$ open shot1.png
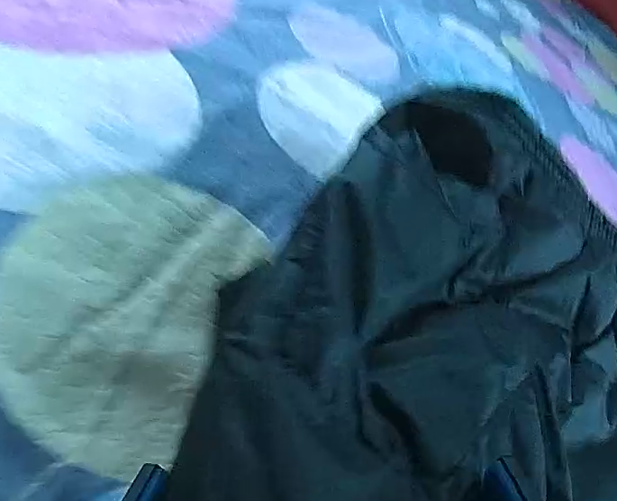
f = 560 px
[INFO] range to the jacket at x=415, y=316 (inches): 6
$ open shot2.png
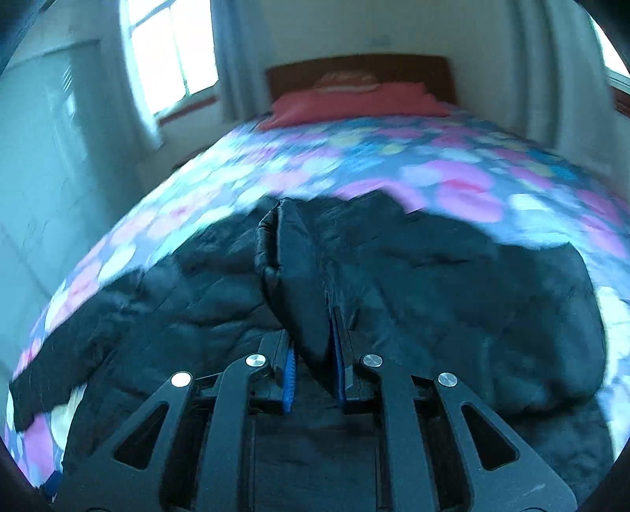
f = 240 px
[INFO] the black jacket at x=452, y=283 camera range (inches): 8
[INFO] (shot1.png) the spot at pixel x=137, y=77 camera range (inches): 9
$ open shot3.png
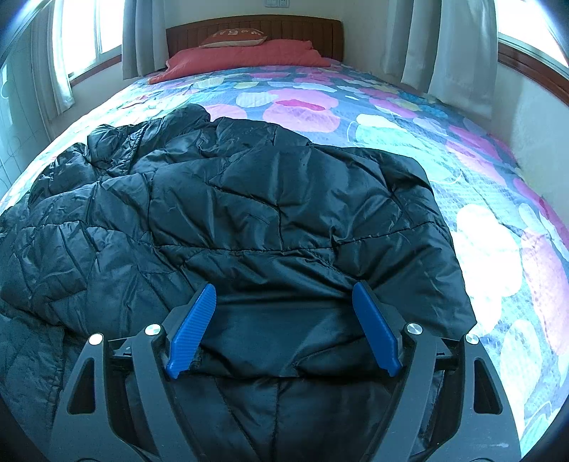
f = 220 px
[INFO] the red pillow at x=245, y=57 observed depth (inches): 33
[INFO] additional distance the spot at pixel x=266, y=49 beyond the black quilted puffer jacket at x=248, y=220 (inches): 28
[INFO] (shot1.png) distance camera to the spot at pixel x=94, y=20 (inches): 9
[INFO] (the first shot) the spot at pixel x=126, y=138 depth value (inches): 8
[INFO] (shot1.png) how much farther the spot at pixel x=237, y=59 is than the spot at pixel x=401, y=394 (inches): 6
